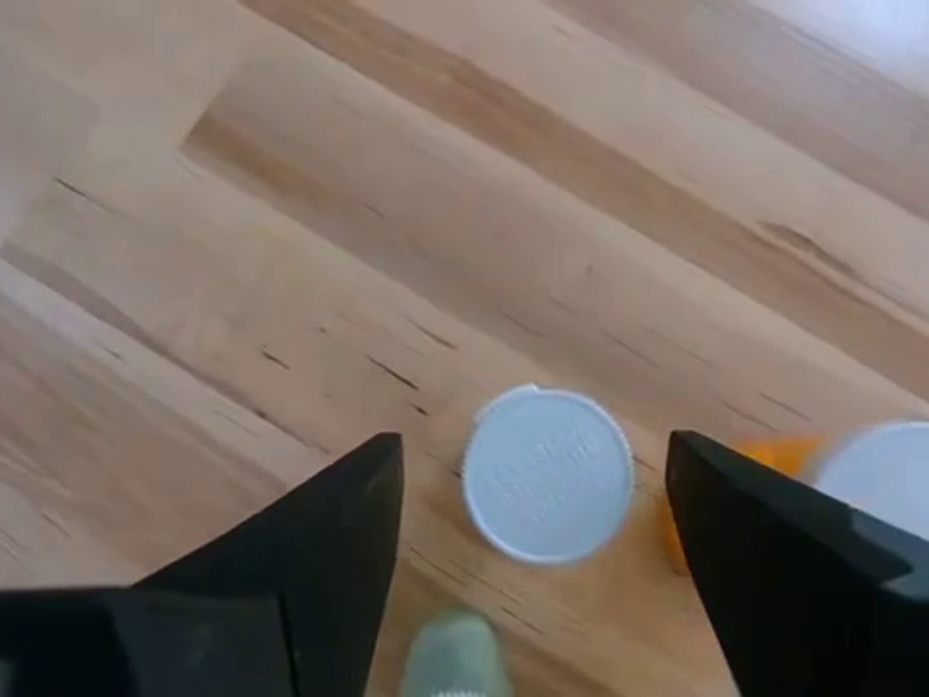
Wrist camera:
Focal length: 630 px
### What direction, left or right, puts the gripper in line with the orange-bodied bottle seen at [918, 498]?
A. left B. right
B.

